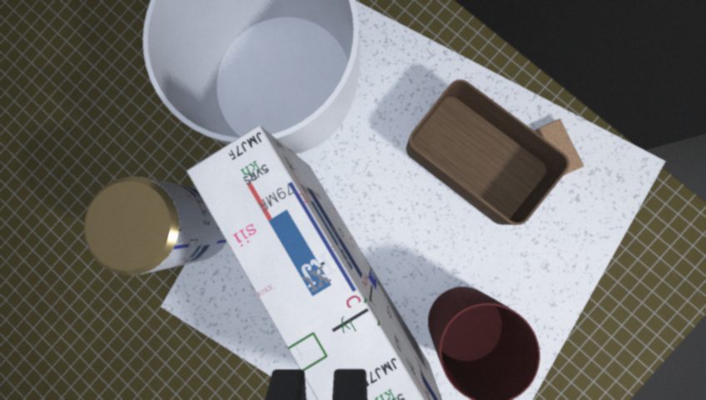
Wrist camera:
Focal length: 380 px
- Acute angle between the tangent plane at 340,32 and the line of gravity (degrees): 9°
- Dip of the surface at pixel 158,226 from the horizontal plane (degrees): 0°
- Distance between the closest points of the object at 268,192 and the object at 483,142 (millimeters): 89 mm
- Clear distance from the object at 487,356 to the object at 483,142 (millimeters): 65 mm
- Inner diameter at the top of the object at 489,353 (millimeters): 71 mm
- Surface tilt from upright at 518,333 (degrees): 1°
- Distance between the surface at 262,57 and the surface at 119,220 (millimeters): 212 mm
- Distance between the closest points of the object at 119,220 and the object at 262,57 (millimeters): 49 mm
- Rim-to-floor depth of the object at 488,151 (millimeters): 42 mm
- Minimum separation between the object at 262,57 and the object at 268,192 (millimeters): 6 mm
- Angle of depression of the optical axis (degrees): 85°
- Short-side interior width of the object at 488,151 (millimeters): 72 mm
